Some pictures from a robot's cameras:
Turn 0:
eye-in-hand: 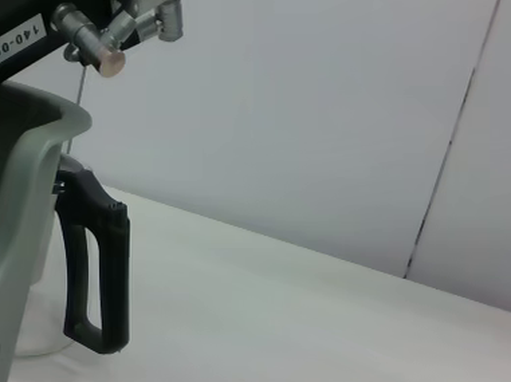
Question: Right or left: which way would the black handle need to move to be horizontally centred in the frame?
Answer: right

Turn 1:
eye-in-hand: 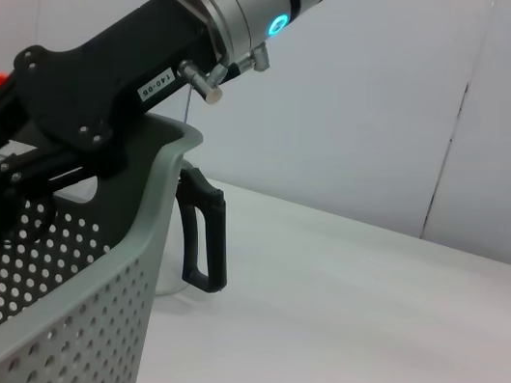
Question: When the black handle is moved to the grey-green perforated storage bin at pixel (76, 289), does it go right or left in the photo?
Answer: left

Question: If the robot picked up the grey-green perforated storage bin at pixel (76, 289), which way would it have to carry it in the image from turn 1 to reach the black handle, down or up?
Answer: up

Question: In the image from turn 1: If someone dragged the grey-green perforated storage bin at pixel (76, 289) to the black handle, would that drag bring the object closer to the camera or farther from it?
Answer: farther

